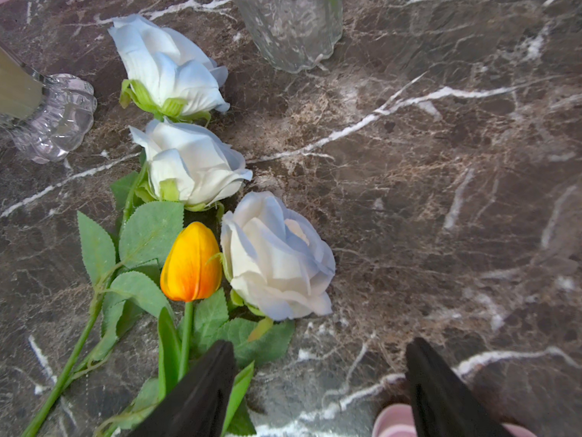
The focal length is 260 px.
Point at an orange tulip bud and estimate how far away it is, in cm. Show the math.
Pixel: (192, 273)
Edges: (169, 253), (221, 278)
Size in pixels = √((221 − 169)² + (278 − 253)²) = 58 px
True size ≈ 3.4 cm
Depth = focal length × true size ÷ size in pixels = 260 × 3.4 ÷ 58 = 15.2 cm
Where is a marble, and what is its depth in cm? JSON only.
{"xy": [475, 150], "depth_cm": 17.5}
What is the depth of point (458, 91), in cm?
18.7
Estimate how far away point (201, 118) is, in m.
0.213
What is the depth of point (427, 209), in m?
0.173
